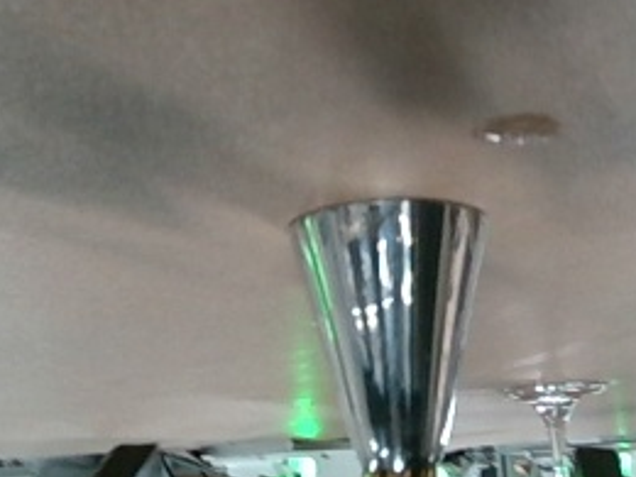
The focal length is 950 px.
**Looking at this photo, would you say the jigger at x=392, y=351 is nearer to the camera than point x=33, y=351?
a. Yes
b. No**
a.

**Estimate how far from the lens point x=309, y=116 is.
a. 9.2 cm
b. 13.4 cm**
b.

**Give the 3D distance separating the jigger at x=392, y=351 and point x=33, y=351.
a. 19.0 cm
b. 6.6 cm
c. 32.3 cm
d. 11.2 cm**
a.

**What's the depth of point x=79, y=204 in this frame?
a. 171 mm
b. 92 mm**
a.

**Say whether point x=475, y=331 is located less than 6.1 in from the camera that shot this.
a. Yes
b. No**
b.

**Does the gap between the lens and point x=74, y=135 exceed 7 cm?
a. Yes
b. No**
a.

